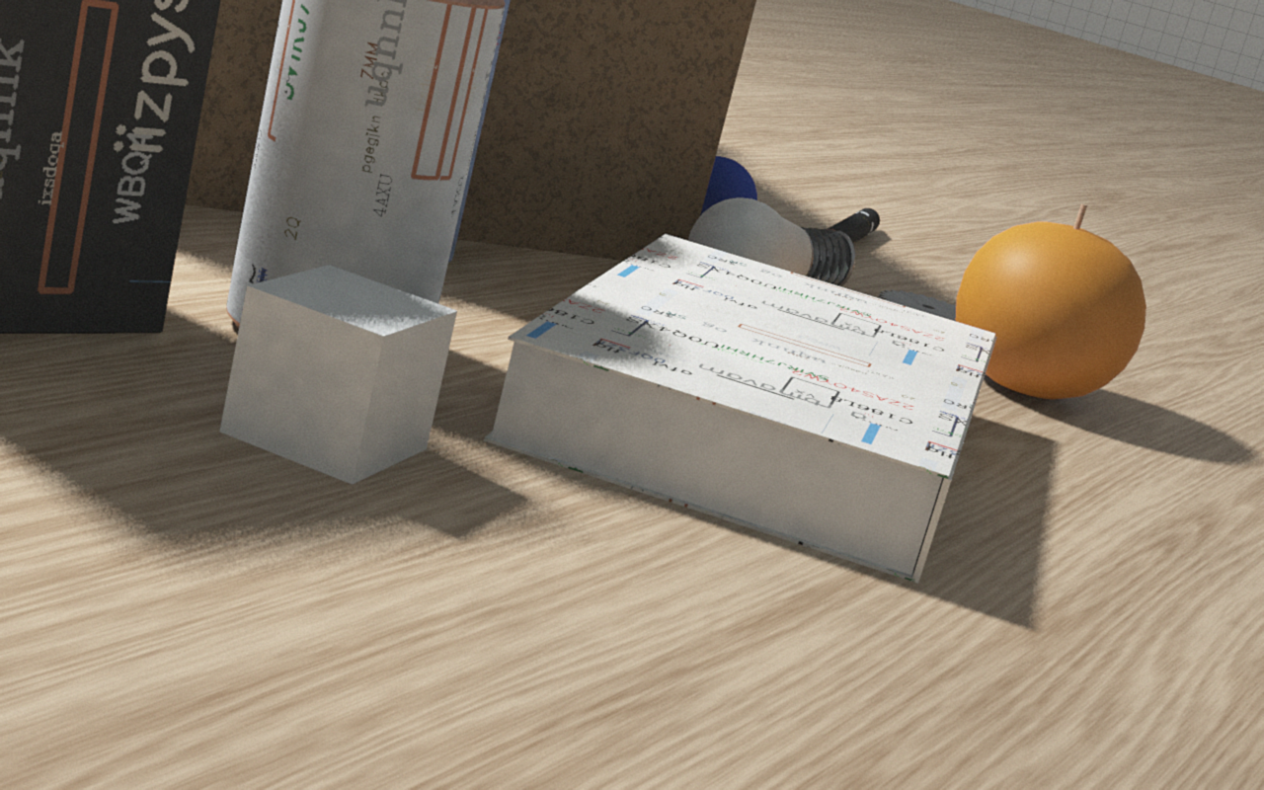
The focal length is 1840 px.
In this image, is pixel <1144, 409> over 200 centimeters away from the camera? (Y/N)
N
Pixel <560, 424> and pixel <1231, 58>: which one is nearer to the camera?
pixel <560, 424>
depth check: the block at pixel <337, 371> vs pixel <742, 259>, which is farther
pixel <742, 259>
Which is farther out, the book at pixel <752, 399> or pixel <1113, 354>?
pixel <1113, 354>
